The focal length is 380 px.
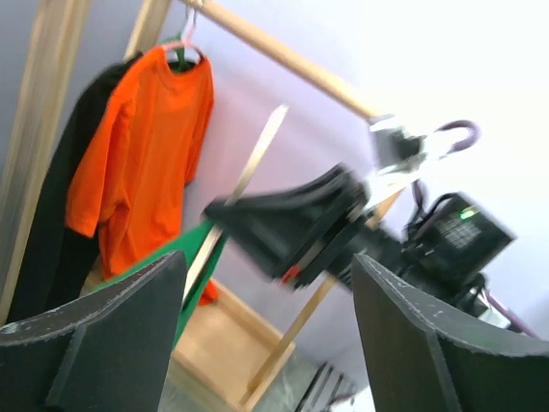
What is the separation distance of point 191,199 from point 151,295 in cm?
88.1

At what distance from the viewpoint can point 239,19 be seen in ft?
1.98

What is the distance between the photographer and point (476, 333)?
71 mm

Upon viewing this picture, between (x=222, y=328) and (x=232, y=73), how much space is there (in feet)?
1.86

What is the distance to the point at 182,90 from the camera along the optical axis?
693 millimetres

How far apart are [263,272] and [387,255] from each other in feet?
0.32

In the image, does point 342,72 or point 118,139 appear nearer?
point 118,139

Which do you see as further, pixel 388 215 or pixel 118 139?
pixel 388 215

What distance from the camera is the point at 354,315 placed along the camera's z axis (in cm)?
85.0

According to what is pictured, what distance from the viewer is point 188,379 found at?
659 mm

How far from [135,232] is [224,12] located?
421 mm

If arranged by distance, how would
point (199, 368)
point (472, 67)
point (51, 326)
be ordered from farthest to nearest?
point (199, 368), point (472, 67), point (51, 326)

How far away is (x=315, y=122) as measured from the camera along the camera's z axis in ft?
2.61

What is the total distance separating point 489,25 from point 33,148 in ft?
2.32

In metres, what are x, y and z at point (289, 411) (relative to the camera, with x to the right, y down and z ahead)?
(0.031, 0.411, 0.740)

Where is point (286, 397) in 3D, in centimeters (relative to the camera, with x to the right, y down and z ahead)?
(2.4, 39.5, 76.7)

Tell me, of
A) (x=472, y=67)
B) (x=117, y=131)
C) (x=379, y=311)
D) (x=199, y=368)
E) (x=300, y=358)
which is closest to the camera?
(x=379, y=311)

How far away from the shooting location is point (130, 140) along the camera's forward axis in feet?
1.89

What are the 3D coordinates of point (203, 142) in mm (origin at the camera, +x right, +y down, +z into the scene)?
(-172, -153, 918)

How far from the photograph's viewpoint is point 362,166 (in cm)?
77.9

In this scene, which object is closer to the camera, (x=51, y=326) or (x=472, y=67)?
(x=51, y=326)

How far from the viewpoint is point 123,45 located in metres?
0.76

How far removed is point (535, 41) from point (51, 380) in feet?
2.57
